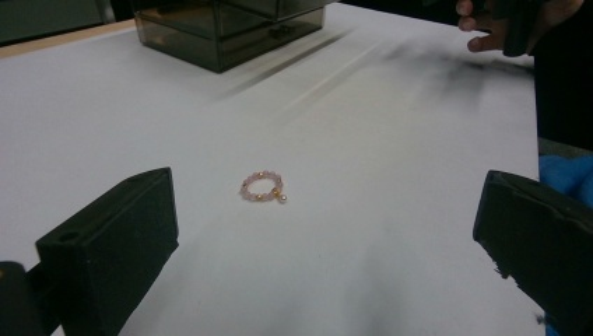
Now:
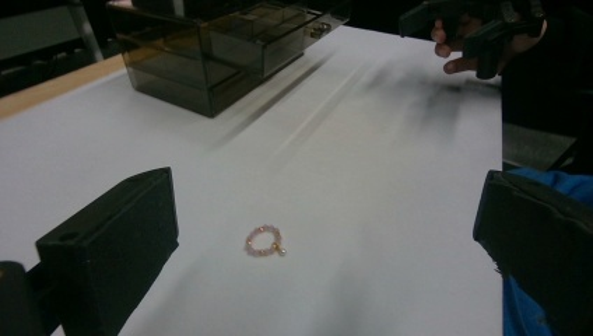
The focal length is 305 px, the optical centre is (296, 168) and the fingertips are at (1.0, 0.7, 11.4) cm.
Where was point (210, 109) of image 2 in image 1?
[218, 64]
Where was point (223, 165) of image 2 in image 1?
[225, 115]
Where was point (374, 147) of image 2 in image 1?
[390, 111]
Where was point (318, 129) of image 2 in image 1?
[332, 91]
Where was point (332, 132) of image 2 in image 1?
[346, 94]
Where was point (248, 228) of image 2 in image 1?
[246, 172]
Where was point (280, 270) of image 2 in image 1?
[279, 218]
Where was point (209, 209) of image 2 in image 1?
[205, 152]
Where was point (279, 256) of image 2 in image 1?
[278, 203]
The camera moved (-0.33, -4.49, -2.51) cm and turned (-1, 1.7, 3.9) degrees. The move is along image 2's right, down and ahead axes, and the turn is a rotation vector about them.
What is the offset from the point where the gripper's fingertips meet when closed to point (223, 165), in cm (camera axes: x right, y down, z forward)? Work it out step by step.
Match in image 1: (225, 115)
Lens distortion: small
With the camera's turn undone = (225, 115) rotated by (1, -1.7, -3.9) degrees = (211, 114)
Disparity in y = 114 - 165 = -51 px
Pixels from centre = 114 - 168 = -54 px
Depth = (focal length * move down - pixels from centre * move ahead) / disparity = (305 * (-4.49) - (-54) * (-2.51)) / (-51) = (-1369.45 - 135.54) / (-51) = -1504.99 / (-51) = 29.5 cm
Right of the camera = (x - centre x) * depth / focal length = (223 - 296) * 29.5 / 305 = -7.1 cm
Down from the camera = (y - centre y) * depth / focal length = (165 - 168) * 29.5 / 305 = -0.3 cm
From the fingertips = (right, down, depth) - fingertips = (-7.1, -0.3, 29.5) - (1.0, 0.7, 11.4) = (-8.1, -1.0, 18.1) cm
Would closing now pinch that exact spot? no
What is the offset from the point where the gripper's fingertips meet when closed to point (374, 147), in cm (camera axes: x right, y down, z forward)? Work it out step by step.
Match in image 1: (390, 111)
Lens distortion: small
With the camera's turn undone = (390, 111) rotated by (1, -1.7, -3.9) degrees = (376, 100)
Disparity in y = 100 - 147 = -47 px
Pixels from centre = 100 - 168 = -68 px
Depth = (focal length * move down - pixels from centre * move ahead) / disparity = (305 * (-4.49) - (-68) * (-2.51)) / (-47) = (-1369.45 - 170.68) / (-47) = -1540.13 / (-47) = 32.8 cm
Right of the camera = (x - centre x) * depth / focal length = (374 - 296) * 32.8 / 305 = 8.4 cm
Down from the camera = (y - centre y) * depth / focal length = (147 - 168) * 32.8 / 305 = -2.3 cm
From the fingertips = (right, down, depth) - fingertips = (8.4, -2.3, 32.8) - (1.0, 0.7, 11.4) = (7.4, -3.0, 21.4) cm
Would closing now pinch that exact spot? no
